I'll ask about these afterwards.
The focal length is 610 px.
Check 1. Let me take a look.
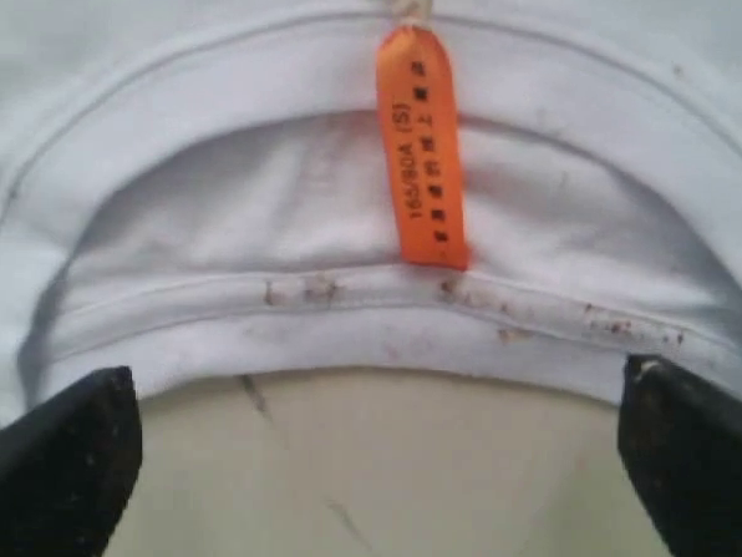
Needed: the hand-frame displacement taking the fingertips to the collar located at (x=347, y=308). Left: 0.7 cm; up: 0.8 cm; forward: 2.6 cm.
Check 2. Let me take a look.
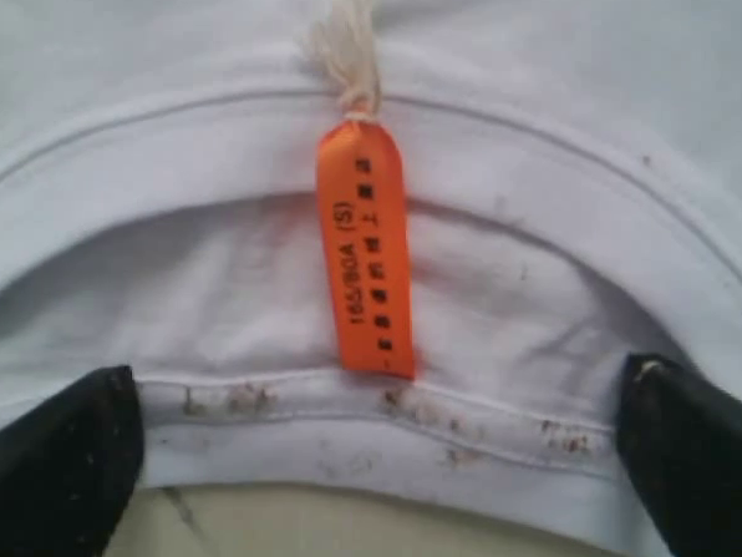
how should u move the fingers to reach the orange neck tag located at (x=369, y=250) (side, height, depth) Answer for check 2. Left: 0.2 cm; up: 3.2 cm; forward: 0.2 cm.
